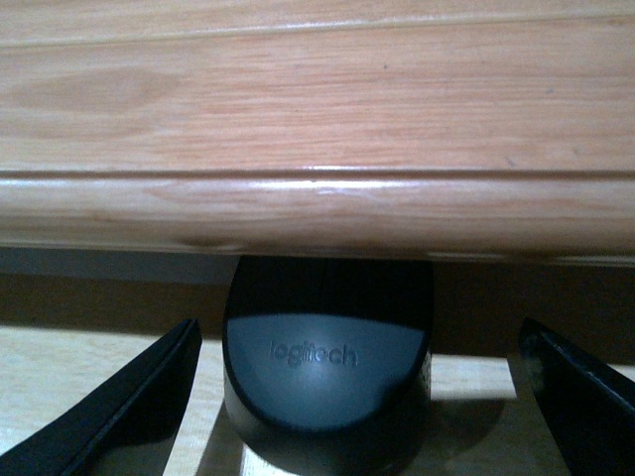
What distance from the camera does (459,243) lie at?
6.1 cm

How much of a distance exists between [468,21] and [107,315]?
0.471 ft

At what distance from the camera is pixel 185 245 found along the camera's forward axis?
0.07m

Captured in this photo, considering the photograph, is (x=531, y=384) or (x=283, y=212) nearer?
(x=283, y=212)

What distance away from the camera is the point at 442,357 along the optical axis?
12.0 cm

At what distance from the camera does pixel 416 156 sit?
0.06 metres

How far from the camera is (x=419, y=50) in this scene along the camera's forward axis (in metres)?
0.08

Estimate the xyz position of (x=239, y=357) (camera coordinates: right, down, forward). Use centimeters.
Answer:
(-2.0, 2.9, 10.0)

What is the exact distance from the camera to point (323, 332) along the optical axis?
0.321 feet

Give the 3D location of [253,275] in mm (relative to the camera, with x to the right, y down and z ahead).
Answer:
(-18, 9, 112)

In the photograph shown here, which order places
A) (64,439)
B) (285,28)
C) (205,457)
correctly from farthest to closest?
(205,457) > (285,28) > (64,439)

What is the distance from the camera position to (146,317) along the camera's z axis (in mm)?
141

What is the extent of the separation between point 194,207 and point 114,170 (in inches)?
0.68

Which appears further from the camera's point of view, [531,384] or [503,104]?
[531,384]

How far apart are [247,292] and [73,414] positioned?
0.05 metres

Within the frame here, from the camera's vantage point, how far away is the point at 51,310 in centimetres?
14.7

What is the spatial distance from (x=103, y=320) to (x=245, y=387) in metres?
0.08

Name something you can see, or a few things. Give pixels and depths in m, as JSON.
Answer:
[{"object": "mouse", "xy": [326, 366], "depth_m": 0.095}]
